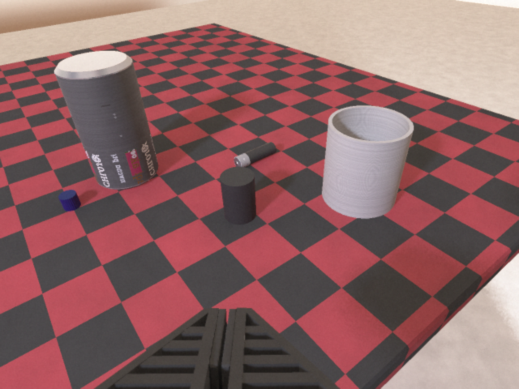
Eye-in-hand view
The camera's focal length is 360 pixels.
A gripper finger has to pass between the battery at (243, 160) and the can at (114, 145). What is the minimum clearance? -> 8 centimetres.
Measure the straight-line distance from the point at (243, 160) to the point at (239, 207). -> 9 centimetres.
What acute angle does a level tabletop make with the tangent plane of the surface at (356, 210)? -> 90 degrees.
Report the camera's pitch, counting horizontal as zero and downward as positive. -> 38 degrees.
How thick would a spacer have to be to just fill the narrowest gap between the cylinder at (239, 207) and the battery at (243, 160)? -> 6 centimetres.
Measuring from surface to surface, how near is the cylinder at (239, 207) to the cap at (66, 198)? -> 14 centimetres.
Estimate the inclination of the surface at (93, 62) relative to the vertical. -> 90 degrees.
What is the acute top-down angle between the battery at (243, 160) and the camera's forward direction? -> 53 degrees.
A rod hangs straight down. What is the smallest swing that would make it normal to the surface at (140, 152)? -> 90 degrees.
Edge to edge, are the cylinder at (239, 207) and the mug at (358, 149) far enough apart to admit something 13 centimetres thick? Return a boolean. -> False
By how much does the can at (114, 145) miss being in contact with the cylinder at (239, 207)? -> 10 centimetres.
